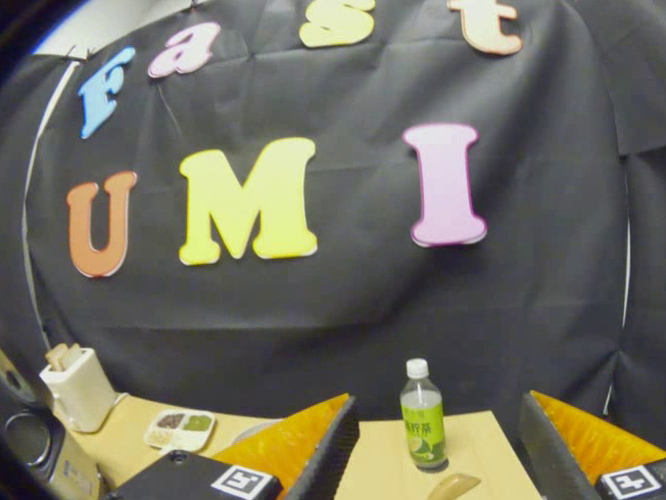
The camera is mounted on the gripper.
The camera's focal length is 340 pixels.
camera range to the spot at column 528, row 375 ... 0.617 m
the spot at column 607, row 244 distance from lens ... 0.575 m
3D dist the spot at column 607, row 244 to the spot at column 567, row 231 ... 0.119 m
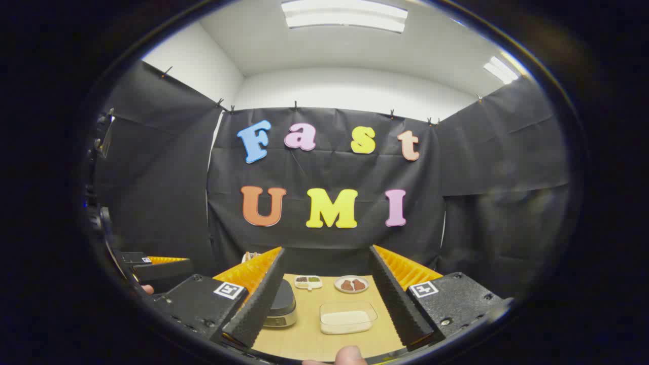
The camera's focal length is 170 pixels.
camera range to the spot at column 298, row 140 ... 1.151 m
the spot at column 232, row 144 distance from lens ... 1.086 m
3D dist the spot at column 445, row 250 to the spot at column 232, row 144 ... 1.963 m
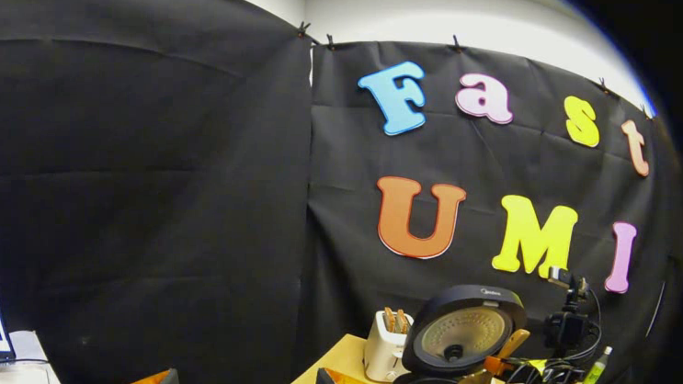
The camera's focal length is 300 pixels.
camera range to the spot at column 179, row 72 ... 0.656 m
the spot at column 72, row 173 distance from lens ... 0.438 m
3D dist the spot at column 72, row 173 to the spot at column 386, row 120 ... 1.010 m
